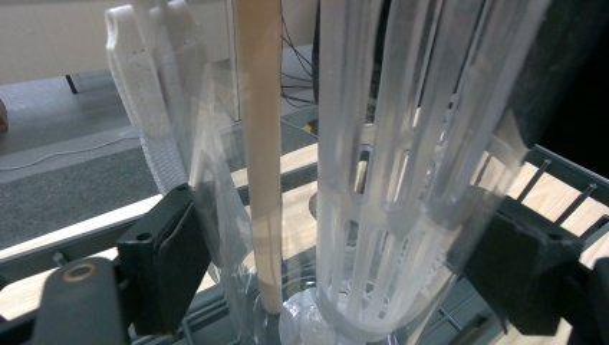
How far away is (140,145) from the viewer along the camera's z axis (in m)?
1.370

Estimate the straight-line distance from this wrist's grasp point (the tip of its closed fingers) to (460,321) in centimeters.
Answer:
12.5

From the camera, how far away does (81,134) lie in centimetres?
140.1

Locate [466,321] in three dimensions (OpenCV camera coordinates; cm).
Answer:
(9.1, 8.4, 17.5)

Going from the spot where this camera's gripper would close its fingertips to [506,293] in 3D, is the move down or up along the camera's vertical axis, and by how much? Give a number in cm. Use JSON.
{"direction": "down", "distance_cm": 2.1}

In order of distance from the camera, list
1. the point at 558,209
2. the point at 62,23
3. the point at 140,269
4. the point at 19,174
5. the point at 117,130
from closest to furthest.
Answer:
the point at 140,269, the point at 558,209, the point at 62,23, the point at 19,174, the point at 117,130

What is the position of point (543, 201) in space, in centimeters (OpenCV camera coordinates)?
(22.0, 2.7, 28.4)

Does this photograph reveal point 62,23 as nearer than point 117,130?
Yes

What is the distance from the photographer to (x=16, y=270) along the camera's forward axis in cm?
9.8

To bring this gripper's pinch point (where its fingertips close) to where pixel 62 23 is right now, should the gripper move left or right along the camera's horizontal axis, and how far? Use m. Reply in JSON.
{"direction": "left", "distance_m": 0.828}

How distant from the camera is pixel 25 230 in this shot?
990 mm

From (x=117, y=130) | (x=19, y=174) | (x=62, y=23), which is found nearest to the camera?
(x=62, y=23)

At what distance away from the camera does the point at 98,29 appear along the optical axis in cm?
109.9

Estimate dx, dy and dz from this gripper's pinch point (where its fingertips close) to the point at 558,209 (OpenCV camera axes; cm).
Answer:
(21.8, 2.5, 16.4)

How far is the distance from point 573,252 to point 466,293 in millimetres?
141

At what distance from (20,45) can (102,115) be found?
0.524 m

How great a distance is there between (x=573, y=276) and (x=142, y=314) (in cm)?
9.1

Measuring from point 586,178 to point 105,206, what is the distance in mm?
1270

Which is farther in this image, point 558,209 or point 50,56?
point 50,56

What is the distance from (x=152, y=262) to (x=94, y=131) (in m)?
1.669

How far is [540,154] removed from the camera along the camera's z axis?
6.21 inches

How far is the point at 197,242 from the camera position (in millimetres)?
84

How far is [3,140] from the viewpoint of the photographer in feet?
4.385

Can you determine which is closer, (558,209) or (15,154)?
(558,209)

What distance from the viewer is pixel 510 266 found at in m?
0.071

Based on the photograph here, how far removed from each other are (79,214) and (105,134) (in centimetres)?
50.1

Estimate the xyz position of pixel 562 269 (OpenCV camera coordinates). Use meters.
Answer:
(0.053, 0.020, 0.064)
